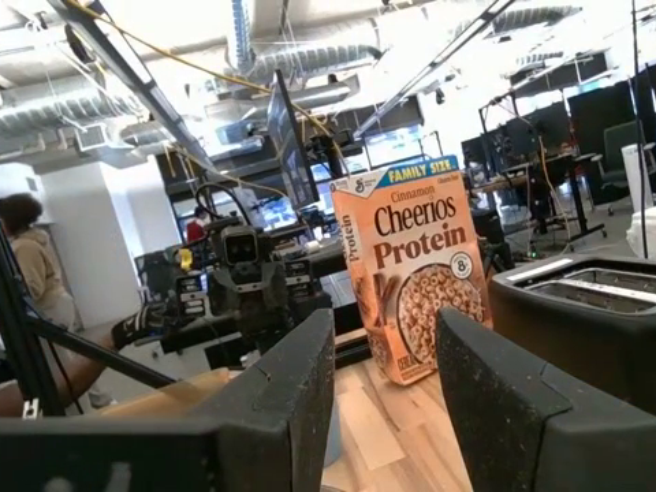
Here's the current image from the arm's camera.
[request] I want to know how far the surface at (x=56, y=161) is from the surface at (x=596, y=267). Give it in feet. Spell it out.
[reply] Nineteen feet
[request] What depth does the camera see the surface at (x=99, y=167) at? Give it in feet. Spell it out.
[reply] Seventeen feet
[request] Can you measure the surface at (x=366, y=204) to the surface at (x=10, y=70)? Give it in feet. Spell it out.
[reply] Fourteen feet
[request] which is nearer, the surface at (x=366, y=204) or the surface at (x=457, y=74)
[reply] The surface at (x=366, y=204)
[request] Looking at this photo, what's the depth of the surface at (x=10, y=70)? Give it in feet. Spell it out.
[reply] Twelve feet
